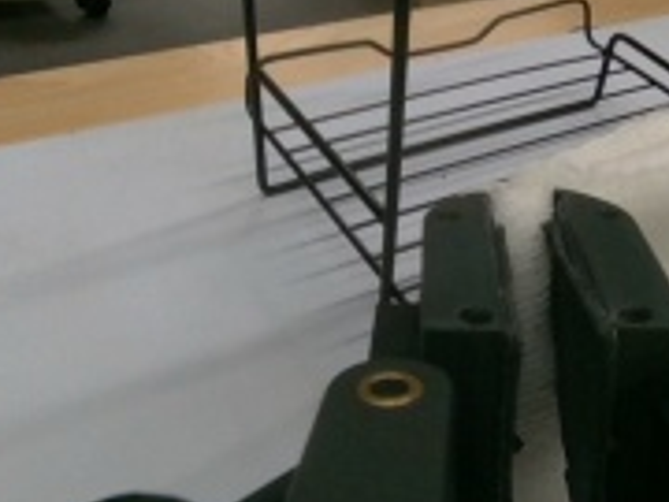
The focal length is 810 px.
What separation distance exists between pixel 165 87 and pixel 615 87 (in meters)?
0.252

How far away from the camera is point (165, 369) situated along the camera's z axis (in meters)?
0.282

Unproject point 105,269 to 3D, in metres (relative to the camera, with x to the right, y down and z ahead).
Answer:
(-0.084, 0.007, 0.317)

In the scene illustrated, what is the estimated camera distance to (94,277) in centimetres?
31.3

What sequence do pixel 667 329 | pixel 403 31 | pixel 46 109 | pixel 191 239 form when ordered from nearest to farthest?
pixel 667 329 < pixel 403 31 < pixel 191 239 < pixel 46 109

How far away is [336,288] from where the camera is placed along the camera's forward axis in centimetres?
31.5

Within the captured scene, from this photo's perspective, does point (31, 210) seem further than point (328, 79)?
No

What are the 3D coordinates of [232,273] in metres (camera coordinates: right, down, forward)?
(-0.038, 0.008, 0.319)

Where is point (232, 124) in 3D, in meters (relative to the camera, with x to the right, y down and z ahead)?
(-0.048, -0.062, 0.397)

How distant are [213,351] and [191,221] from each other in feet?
0.238

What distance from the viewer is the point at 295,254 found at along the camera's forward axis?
1.074ft

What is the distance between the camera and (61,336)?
290 millimetres

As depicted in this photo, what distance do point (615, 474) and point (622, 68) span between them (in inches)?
17.17

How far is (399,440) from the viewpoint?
63 mm

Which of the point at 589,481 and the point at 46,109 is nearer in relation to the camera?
the point at 589,481

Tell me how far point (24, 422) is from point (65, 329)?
1.54 inches

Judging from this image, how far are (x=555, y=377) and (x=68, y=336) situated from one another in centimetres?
22.9

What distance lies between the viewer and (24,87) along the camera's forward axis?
444mm

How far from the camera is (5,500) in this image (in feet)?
0.800

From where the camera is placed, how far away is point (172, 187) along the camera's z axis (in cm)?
35.7

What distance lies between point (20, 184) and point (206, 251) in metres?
0.089

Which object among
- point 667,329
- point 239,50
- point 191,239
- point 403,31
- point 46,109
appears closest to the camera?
point 667,329

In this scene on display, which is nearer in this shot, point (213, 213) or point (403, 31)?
point (403, 31)
